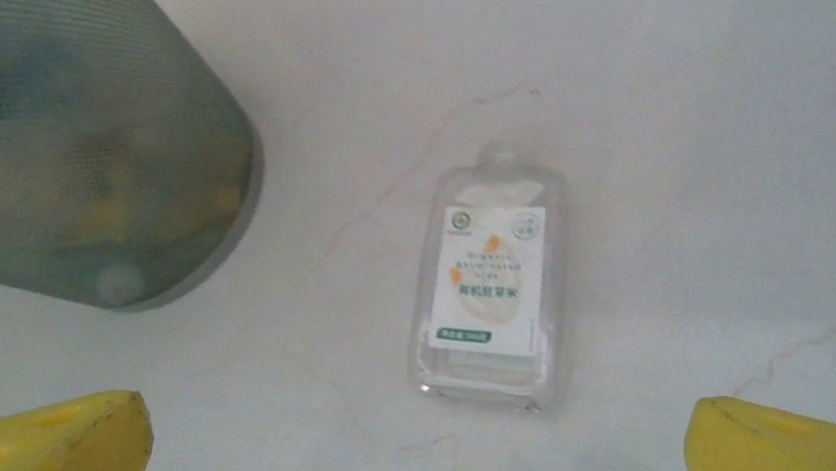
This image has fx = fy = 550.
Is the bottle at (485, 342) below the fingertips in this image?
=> no
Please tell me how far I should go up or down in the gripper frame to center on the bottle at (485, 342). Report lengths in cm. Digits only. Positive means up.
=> -11.6
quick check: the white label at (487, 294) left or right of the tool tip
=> right
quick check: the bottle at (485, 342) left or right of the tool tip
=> right
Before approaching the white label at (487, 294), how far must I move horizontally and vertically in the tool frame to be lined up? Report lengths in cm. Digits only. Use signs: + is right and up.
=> 4.0, -9.9
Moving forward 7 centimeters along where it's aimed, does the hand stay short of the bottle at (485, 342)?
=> yes
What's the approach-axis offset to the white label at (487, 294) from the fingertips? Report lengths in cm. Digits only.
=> 18.7
